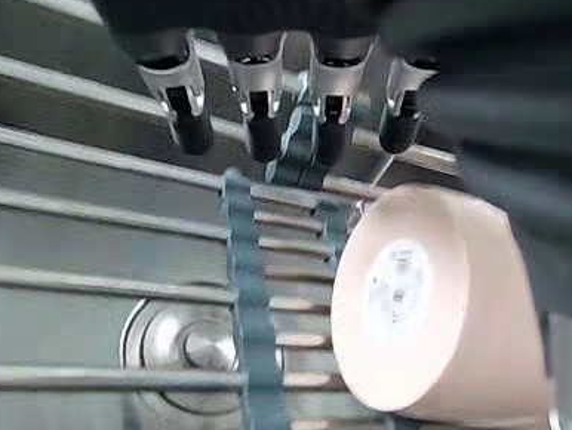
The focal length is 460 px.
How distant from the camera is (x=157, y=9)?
8.4cm

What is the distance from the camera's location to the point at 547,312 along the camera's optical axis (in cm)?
7.3

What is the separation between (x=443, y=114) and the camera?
2.49 inches

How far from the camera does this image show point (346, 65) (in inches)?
5.82

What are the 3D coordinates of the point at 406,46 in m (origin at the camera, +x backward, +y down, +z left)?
(-0.064, -0.023, -0.017)

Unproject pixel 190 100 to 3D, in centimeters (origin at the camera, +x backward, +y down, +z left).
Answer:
(-15.1, -3.6, 3.0)

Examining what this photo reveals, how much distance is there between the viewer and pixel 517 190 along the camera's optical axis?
62 mm

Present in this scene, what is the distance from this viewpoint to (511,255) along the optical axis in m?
0.145

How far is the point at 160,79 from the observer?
140 mm

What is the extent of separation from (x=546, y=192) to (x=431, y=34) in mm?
26

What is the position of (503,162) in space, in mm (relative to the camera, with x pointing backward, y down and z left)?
(-62, -7, -30)

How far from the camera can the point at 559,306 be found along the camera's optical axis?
7.0 cm

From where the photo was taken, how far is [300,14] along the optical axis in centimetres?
7.9
